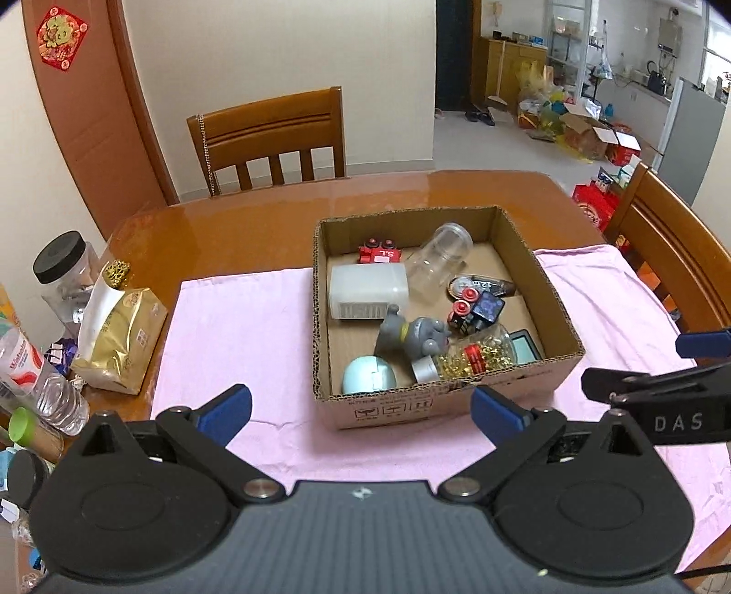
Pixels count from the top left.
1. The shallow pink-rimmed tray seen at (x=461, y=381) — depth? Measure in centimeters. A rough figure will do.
Not found.
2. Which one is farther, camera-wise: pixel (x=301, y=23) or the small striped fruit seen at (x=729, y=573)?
Not found.
